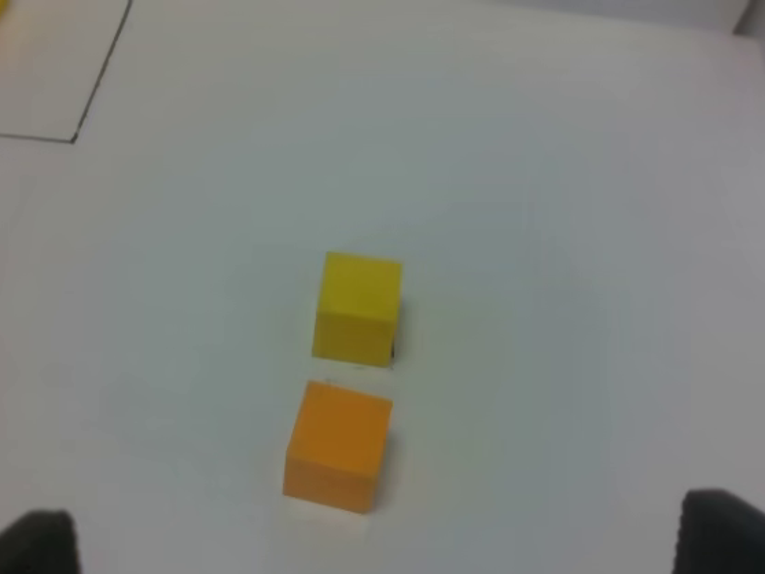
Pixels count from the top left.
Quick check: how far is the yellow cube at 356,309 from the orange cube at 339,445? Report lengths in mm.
75
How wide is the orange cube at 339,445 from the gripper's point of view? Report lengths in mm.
41
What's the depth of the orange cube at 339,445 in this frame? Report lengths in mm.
366
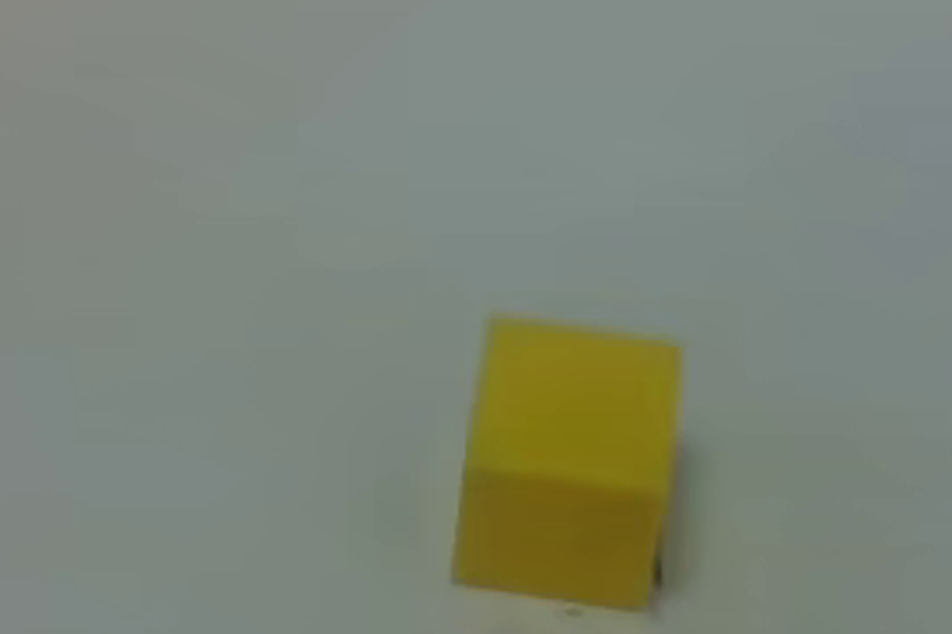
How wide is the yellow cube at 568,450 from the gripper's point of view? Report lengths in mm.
40
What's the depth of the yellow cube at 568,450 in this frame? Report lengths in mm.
412
